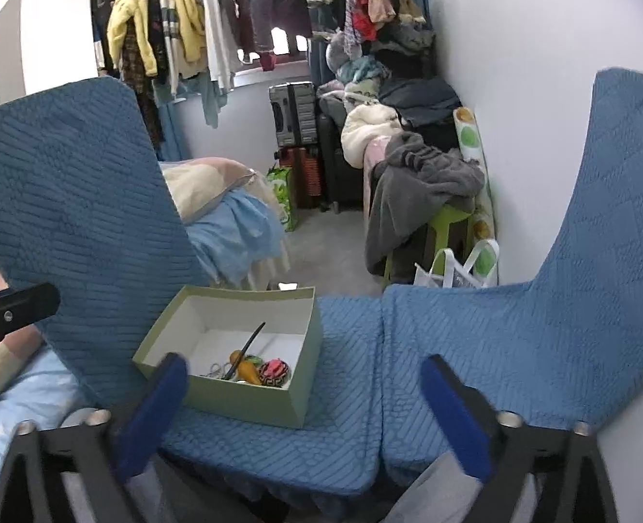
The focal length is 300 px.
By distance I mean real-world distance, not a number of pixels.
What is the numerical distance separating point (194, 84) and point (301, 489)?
207.3 cm

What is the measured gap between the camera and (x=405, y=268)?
1134 millimetres

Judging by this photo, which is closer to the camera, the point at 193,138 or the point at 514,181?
the point at 514,181

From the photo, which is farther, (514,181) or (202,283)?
(514,181)

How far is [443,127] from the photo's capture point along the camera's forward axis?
1.08 metres

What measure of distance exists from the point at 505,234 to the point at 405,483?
2.815 feet

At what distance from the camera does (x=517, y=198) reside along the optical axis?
76.5 centimetres

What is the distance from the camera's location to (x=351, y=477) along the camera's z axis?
28.9 centimetres

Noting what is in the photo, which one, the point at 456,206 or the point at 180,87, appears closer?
the point at 456,206

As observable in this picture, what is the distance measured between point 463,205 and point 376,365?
0.61m

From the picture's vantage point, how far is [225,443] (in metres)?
0.34

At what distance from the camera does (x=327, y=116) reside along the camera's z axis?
155.7 centimetres

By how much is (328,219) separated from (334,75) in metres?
1.01

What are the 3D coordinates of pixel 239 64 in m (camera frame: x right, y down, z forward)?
(-0.408, -1.045, 1.266)

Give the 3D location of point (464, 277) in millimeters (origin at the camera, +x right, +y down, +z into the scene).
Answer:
(423, 44, 804)

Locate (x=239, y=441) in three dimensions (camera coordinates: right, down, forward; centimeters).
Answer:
(-10.9, 24.7, 34.0)

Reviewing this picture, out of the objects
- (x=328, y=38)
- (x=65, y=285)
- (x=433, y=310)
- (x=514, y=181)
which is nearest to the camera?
(x=65, y=285)

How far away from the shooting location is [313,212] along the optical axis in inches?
75.30

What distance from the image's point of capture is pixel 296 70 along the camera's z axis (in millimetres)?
1871

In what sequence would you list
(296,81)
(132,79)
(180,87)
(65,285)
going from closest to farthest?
(65,285), (132,79), (180,87), (296,81)

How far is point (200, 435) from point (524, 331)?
1.909 feet

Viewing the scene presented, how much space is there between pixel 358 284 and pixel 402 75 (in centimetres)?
112.3

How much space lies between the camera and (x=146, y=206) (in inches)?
16.97
